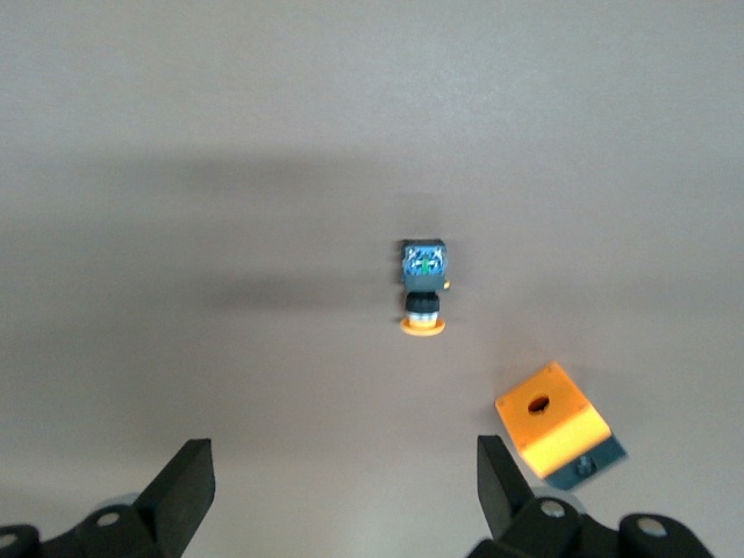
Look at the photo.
Check whether the block near column 552, row 420 measures more than 9.4 cm from side to side.
Answer: No.
Any idea how far the button near column 424, row 285 is from the block near column 552, row 420 in cm? Use a full sentence.
Answer: The estimated distance from the block near column 552, row 420 to the button near column 424, row 285 is 15.5 cm.
Please report the distance between the lens and the button near column 424, row 285. [cm] Use a full sentence.
Answer: The z-distance from the camera to the button near column 424, row 285 is 37.2 cm.
